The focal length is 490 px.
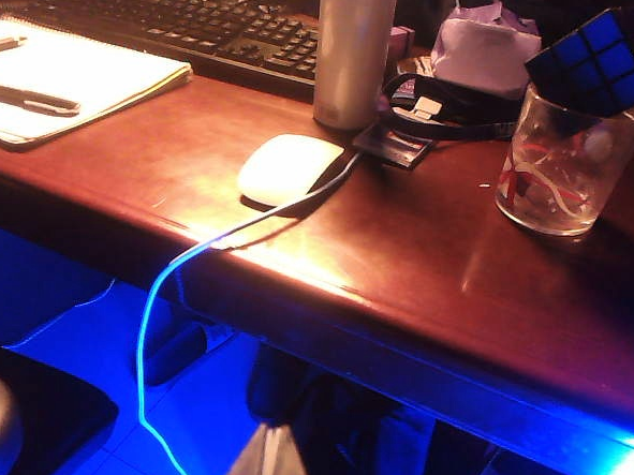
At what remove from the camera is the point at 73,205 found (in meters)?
0.351

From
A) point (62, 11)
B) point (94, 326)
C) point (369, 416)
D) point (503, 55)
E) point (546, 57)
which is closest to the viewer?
point (546, 57)

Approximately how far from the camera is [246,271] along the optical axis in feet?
1.017

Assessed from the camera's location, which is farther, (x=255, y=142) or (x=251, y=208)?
(x=255, y=142)

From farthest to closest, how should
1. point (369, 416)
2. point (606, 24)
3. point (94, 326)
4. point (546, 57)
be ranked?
point (94, 326), point (369, 416), point (546, 57), point (606, 24)

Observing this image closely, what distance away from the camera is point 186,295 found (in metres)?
0.345

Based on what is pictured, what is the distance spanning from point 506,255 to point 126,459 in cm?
92.6

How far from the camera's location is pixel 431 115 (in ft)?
1.655

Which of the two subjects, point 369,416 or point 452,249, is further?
point 369,416

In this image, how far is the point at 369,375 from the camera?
30.2 cm

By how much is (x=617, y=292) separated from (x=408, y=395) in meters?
0.151

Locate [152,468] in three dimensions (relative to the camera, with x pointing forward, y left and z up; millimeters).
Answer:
(966, 323, -455)

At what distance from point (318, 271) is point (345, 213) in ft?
0.230

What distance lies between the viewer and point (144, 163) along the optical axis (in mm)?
396

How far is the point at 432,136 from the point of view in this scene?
0.461 meters

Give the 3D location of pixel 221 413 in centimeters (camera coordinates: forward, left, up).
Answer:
(108.0, 21.1, -38.9)

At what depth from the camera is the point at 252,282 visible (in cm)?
31.0

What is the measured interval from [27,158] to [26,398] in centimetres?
24.4

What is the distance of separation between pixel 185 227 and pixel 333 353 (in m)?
0.130

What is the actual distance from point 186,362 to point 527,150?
0.996m

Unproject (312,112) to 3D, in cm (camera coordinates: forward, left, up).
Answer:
(49.9, 0.4, 12.9)

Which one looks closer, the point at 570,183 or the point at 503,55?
the point at 570,183

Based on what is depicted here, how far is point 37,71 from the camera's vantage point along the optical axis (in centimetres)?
50.7
